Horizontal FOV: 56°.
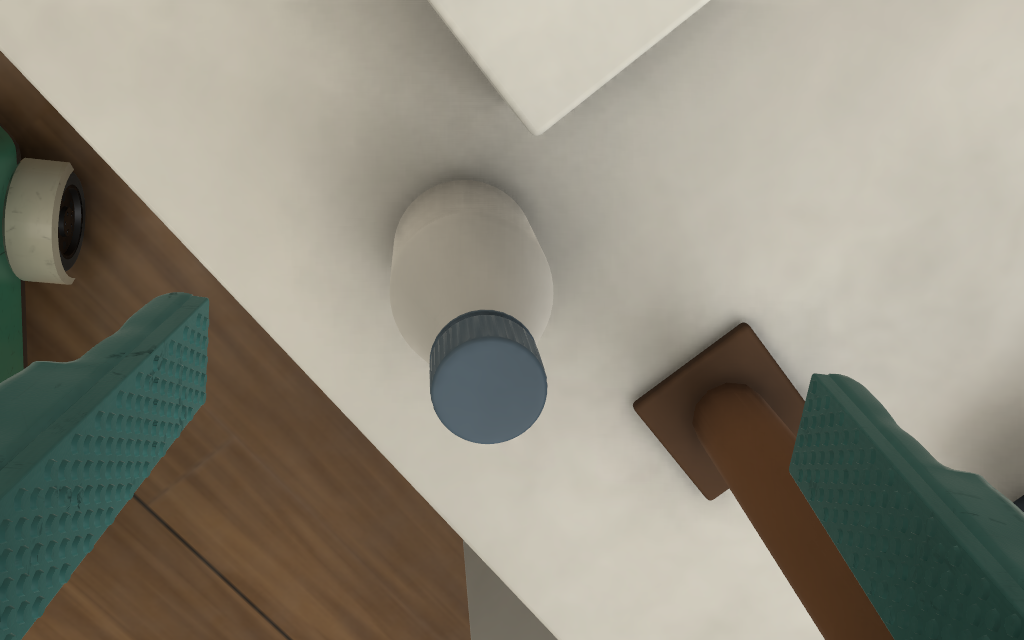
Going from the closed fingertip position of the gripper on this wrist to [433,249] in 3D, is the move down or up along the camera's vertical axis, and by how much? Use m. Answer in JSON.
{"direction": "up", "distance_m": 0.034}

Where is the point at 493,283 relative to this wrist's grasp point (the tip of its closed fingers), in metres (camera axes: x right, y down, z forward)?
(-0.004, -0.024, 0.034)

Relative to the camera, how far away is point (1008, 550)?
138 millimetres

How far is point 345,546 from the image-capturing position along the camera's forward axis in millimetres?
1339

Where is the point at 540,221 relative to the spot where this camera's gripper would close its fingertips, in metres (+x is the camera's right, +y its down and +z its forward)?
(0.011, -0.049, 0.125)

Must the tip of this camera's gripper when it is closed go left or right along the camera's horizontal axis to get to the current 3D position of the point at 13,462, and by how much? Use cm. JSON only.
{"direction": "left", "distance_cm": 6.4}

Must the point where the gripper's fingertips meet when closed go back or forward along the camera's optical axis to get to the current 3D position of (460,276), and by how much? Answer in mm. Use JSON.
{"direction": "forward", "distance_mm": 37}

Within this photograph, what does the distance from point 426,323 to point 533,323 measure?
1.07 inches

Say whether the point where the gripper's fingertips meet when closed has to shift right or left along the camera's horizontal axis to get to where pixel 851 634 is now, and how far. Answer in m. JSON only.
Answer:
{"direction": "right", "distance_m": 0.081}

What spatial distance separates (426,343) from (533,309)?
2.9cm

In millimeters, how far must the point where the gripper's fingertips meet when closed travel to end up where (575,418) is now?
154

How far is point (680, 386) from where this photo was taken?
35.1cm

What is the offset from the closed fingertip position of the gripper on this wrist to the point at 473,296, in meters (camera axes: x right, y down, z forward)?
(-0.009, -0.020, 0.028)

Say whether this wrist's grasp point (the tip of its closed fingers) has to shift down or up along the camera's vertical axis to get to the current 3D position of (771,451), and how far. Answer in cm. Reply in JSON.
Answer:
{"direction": "down", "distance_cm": 2.7}

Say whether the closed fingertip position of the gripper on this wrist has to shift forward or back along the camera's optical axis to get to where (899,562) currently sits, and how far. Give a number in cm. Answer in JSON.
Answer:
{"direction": "back", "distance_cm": 5.0}

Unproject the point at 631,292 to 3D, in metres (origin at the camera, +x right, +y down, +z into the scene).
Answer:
(0.043, -0.010, 0.344)

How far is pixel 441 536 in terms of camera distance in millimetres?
1348

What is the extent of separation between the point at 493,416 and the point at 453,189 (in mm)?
115

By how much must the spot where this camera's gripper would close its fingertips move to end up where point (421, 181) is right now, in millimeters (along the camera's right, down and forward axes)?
(-30, -61, 117)

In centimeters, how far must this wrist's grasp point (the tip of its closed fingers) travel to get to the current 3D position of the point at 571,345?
14.3
